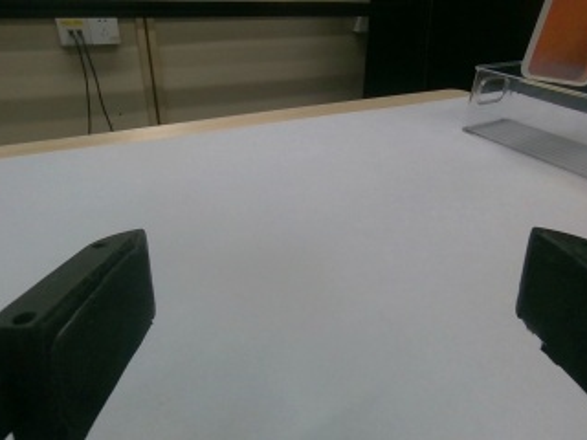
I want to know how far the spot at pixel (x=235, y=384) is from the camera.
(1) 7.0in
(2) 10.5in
1
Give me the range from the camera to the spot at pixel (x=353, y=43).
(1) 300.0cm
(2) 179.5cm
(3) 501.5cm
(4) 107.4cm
2
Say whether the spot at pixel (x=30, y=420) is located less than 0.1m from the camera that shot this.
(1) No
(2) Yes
2
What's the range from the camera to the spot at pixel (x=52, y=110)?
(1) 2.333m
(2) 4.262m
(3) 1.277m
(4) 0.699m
3
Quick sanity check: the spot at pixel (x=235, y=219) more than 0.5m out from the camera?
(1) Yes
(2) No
2
